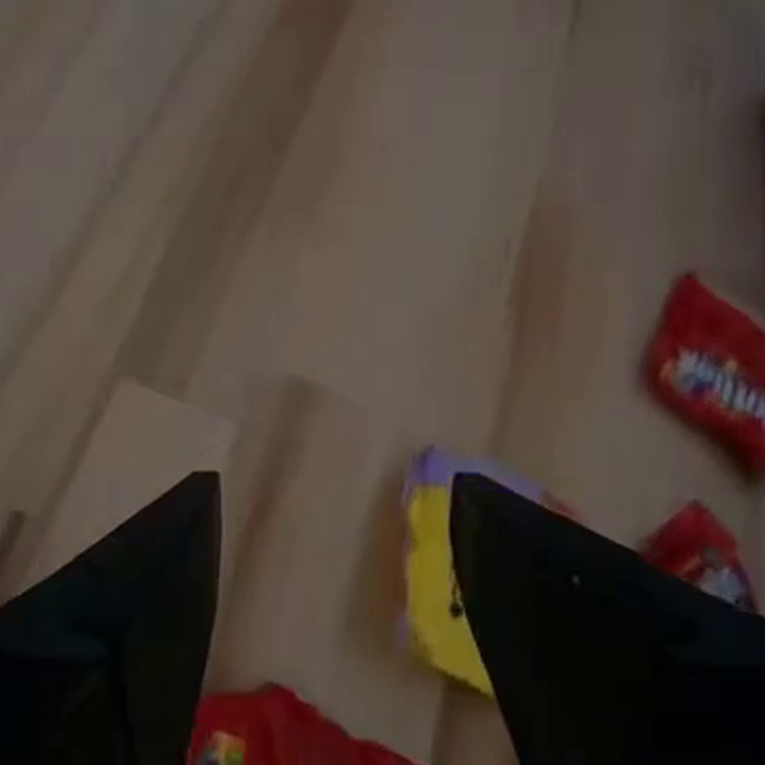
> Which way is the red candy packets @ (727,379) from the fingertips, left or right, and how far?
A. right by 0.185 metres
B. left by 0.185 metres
A.
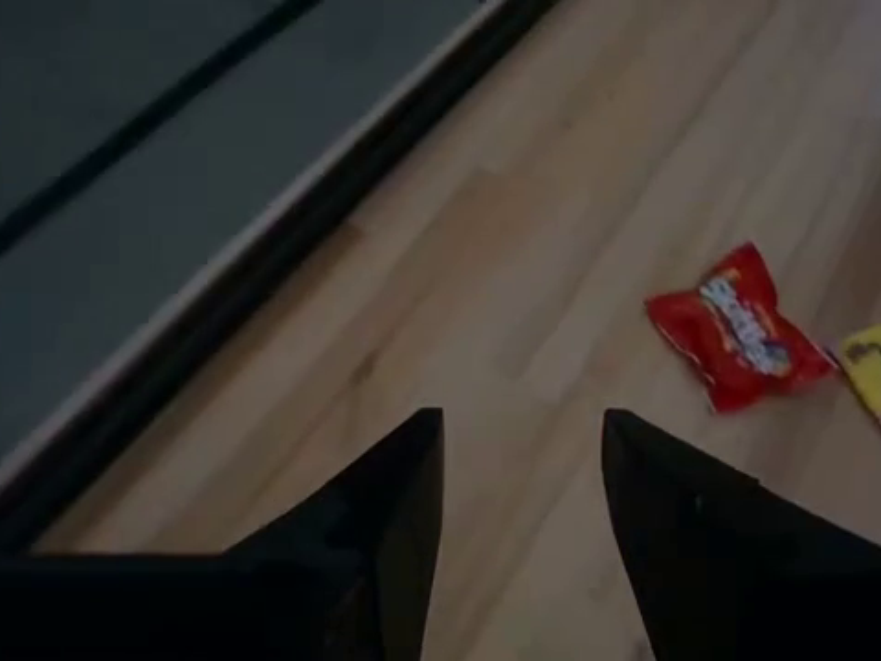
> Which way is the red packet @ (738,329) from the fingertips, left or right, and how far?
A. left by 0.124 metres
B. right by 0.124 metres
B.
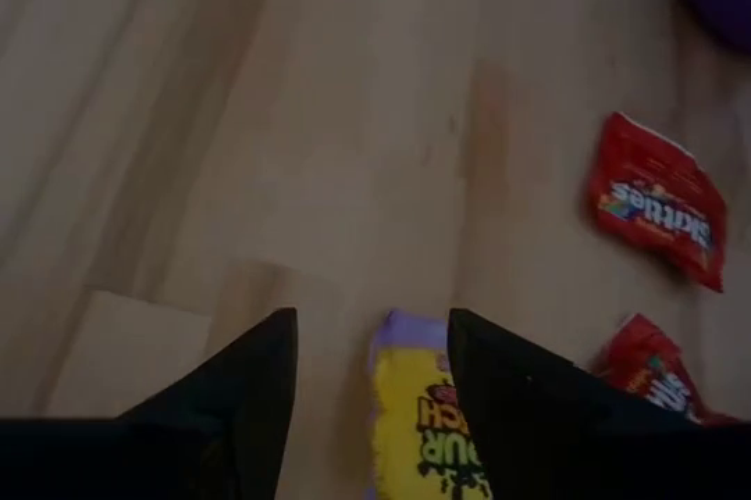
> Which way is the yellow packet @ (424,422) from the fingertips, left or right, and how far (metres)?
Right by 0.020 metres
